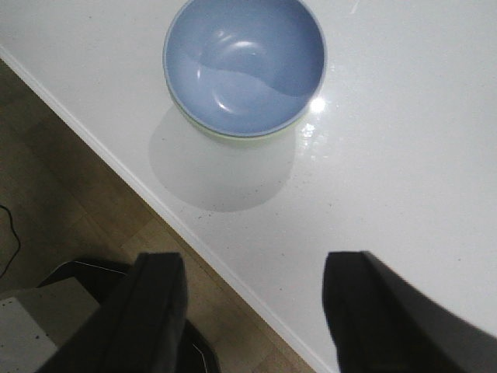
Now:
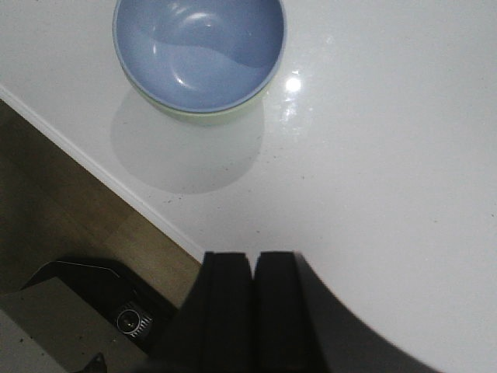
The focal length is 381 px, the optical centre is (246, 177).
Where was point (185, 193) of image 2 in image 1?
[215, 210]
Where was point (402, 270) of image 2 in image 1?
hidden
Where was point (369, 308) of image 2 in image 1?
hidden
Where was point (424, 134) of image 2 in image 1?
[453, 172]
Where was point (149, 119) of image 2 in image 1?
[187, 137]
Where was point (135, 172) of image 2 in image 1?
[170, 187]
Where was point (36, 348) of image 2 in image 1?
[50, 346]
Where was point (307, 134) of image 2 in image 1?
[337, 164]
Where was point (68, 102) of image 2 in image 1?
[113, 115]
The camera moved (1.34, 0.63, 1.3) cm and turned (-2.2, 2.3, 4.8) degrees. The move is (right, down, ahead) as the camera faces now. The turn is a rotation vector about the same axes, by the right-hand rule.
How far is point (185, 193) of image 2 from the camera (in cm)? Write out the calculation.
In image 1: (215, 210)
Lens distortion: small
With the camera's turn undone = (215, 210) rotated by (2.2, -2.3, -4.8) degrees = (202, 199)
Parallax in x = 202 − 185 = 17 px
Pixels from centre = 202 − 246 = -44 px
Depth = (focal length × move right − pixels from centre × move ahead) / parallax = (381 × 1.34 − (-44) × 1.3) / 17 = (510.54 − (-57.2)) / 17 = 567.74 / 17 = 33.4 cm
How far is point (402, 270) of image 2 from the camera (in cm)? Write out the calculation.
In image 1: hidden, so can't triangulate
Depth ≈ 32.2 cm
